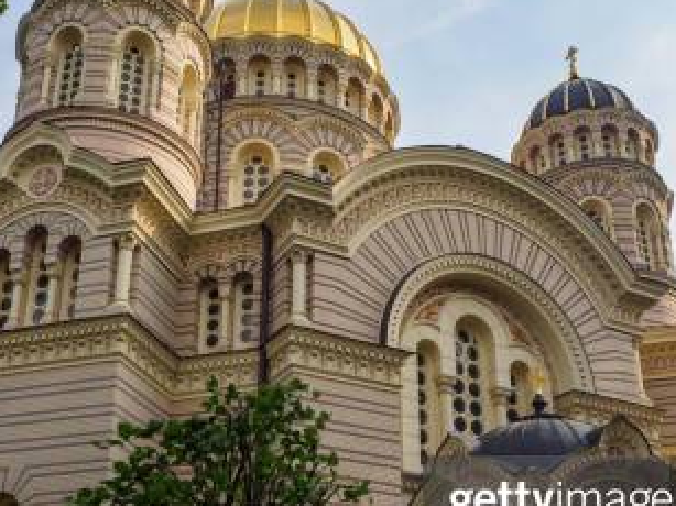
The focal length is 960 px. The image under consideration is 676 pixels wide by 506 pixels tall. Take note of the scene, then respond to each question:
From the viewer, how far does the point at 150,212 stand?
19453mm

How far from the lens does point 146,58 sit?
78.6ft

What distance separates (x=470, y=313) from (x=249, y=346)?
16.9ft

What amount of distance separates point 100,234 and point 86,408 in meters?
3.73

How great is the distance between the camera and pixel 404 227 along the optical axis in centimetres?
2089

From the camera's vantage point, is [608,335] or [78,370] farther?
[608,335]

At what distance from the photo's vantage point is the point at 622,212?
33015mm

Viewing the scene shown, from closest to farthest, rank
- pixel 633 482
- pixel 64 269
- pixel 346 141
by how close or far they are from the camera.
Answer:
pixel 633 482
pixel 64 269
pixel 346 141

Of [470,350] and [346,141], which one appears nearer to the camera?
[470,350]

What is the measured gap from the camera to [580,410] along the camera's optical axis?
68.4 feet

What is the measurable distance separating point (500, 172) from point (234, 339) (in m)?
7.34

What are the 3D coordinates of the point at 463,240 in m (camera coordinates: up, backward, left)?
(0.25, -21.53, -2.77)

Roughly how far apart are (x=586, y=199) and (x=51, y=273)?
20437 millimetres

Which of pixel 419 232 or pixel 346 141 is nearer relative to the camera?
pixel 419 232

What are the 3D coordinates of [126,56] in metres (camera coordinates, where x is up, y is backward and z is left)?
(4.76, -23.81, 5.15)

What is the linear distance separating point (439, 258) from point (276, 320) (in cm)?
411

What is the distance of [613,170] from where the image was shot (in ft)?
111

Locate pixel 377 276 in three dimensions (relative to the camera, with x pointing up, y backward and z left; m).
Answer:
(-0.49, -19.88, -0.81)

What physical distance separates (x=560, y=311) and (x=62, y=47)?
13.5m

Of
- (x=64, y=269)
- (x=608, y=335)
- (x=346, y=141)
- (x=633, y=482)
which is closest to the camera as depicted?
(x=633, y=482)

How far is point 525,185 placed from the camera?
2236 cm

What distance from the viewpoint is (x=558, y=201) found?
22.6m

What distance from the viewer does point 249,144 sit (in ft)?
95.7
